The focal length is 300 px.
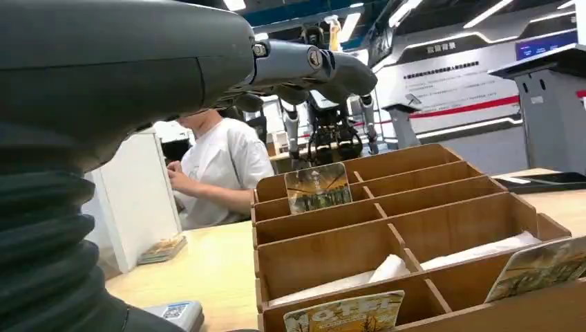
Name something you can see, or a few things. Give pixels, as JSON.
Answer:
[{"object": "upright card", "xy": [318, 187]}, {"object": "box", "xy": [387, 229]}]

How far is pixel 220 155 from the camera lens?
2.661 ft
